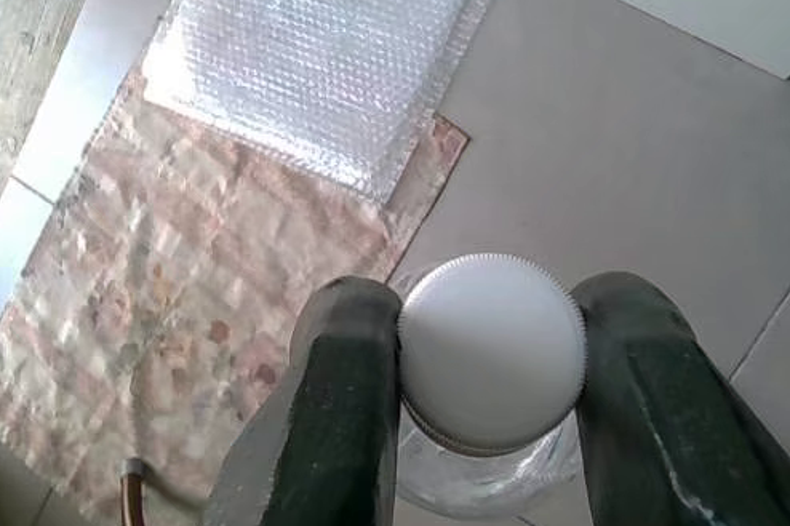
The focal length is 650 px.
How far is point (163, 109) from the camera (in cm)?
74.0
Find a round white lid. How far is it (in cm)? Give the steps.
Location: (490, 328)
Endpoints: (491, 255), (491, 453)
Apparent size = 453 − 255 = 198 px
Physical size ≈ 2.6 cm
Distance from the camera = focal length × physical size / apparent size = 650 × 2.6 / 198 = 8.5 cm
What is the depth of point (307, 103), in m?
0.696
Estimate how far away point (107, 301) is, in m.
0.767
